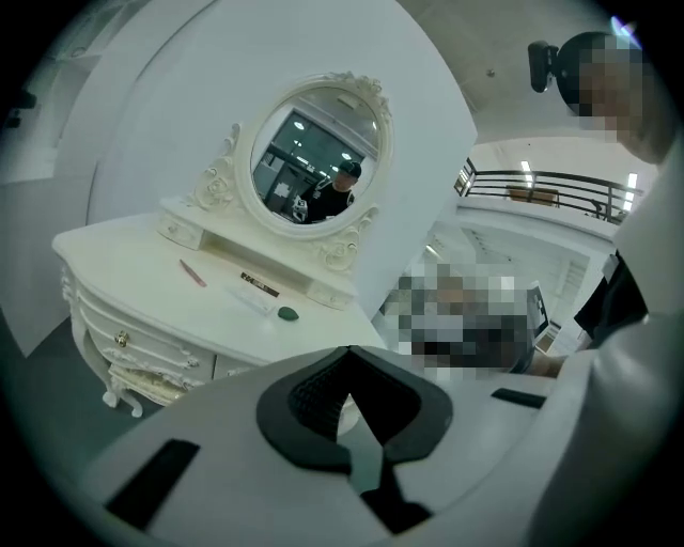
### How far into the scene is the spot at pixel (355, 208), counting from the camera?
60.9 centimetres

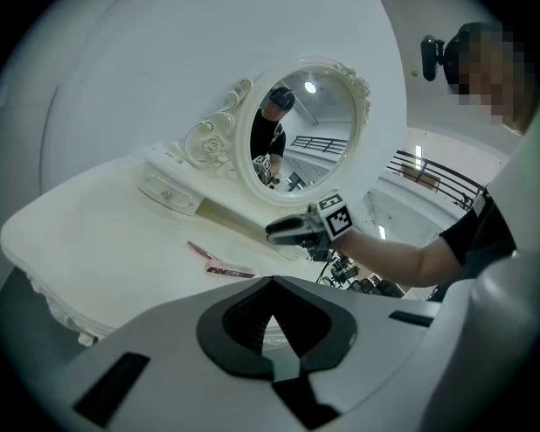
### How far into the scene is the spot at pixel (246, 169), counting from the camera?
44.0 centimetres

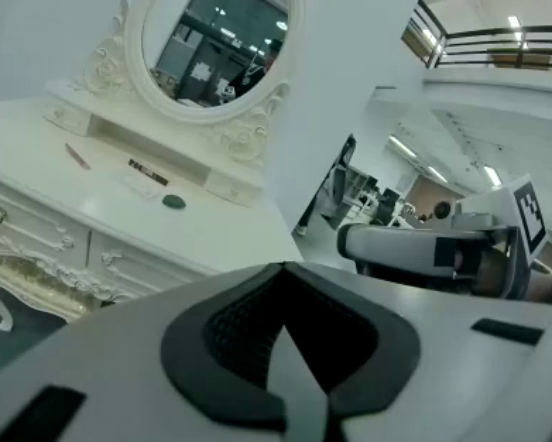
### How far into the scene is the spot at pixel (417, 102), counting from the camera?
242.8 centimetres

